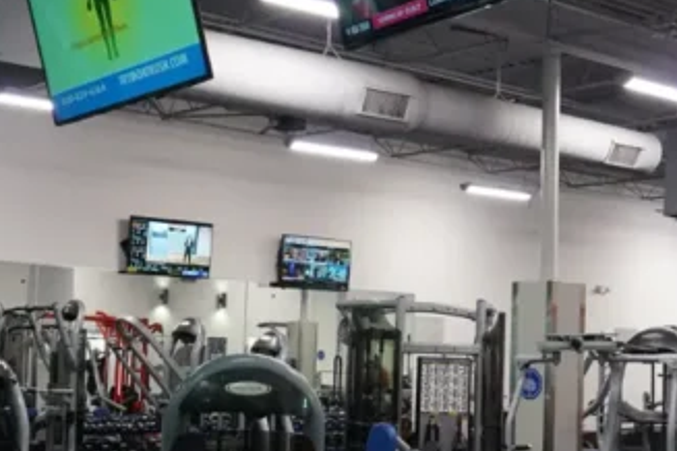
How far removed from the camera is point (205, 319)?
1505 cm

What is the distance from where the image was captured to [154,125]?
1510 centimetres

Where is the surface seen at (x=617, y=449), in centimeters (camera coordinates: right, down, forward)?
(191, 154, 825)

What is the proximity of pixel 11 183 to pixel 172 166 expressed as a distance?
2233 mm

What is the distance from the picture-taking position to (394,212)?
17423mm

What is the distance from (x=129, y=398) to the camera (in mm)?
12702

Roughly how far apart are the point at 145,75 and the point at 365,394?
6.35 metres

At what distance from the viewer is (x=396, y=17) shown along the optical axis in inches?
189

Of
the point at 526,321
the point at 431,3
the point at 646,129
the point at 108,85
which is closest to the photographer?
the point at 431,3

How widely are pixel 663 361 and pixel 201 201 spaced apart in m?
8.04

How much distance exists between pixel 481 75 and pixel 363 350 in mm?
4538

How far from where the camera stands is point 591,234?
1999 centimetres

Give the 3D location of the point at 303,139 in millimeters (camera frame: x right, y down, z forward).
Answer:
(-444, -1067, 15092)

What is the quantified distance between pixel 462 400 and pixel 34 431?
417cm

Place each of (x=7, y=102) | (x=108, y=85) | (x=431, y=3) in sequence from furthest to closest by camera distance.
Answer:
(x=7, y=102) > (x=108, y=85) > (x=431, y=3)

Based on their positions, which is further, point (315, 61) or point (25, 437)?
point (315, 61)

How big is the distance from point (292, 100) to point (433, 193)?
6.78 meters

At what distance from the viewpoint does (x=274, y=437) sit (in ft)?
14.9

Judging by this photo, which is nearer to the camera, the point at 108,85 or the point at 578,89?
the point at 108,85

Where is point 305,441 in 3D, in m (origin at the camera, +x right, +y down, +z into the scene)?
(-0.13, 0.82, 4.49)

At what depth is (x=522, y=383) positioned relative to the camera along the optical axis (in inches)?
390

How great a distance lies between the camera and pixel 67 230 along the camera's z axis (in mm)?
14236

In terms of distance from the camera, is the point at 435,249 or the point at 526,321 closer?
the point at 526,321
